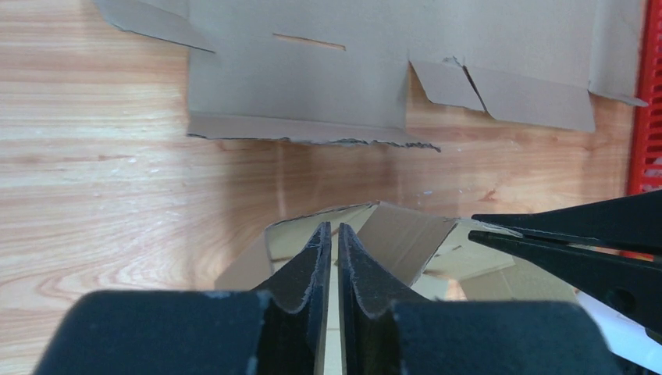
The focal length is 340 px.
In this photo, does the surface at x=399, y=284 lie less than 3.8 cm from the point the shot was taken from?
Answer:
nope
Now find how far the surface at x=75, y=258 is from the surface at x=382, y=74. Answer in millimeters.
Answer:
266 mm
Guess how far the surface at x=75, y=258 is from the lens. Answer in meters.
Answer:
0.220 m
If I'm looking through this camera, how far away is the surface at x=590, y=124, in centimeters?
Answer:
36.4 cm
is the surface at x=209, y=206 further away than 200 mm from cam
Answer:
yep
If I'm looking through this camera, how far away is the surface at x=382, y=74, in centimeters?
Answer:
29.0 cm
